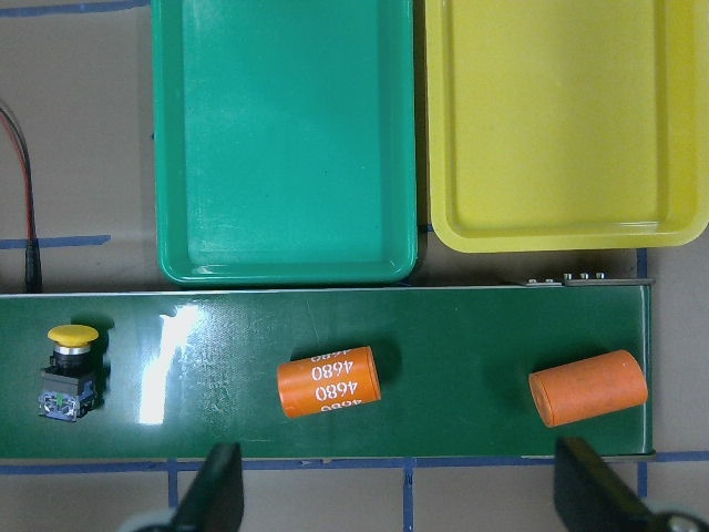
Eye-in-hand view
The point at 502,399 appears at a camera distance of 45 cm.
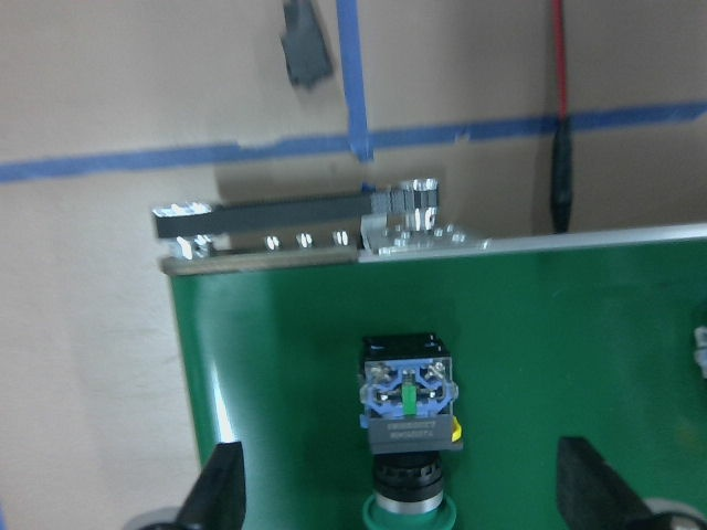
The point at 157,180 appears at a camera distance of 27 cm.
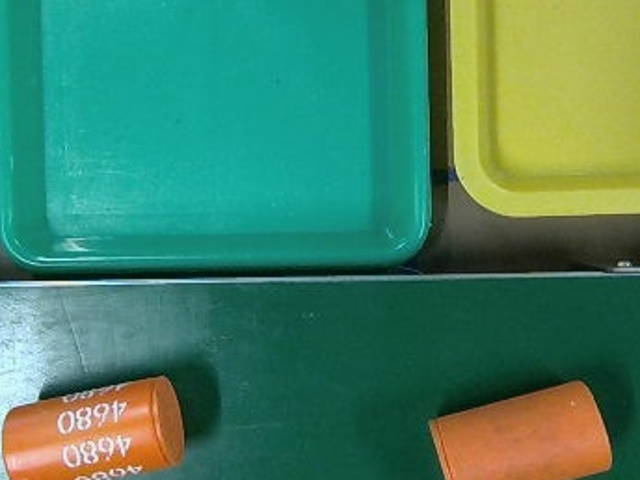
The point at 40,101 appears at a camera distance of 52 cm.
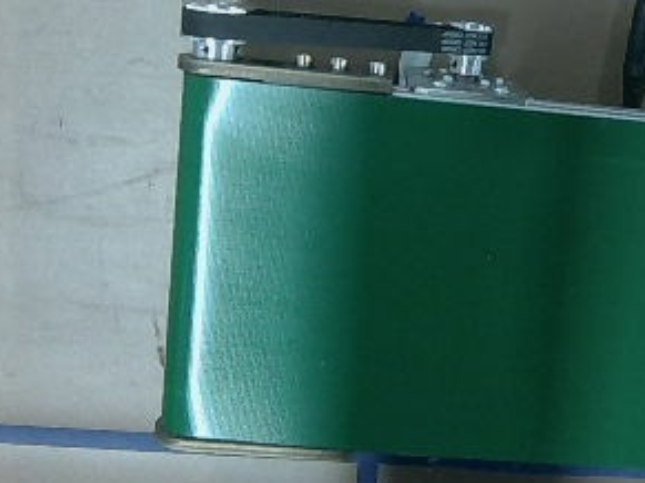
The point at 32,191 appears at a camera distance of 48 cm.
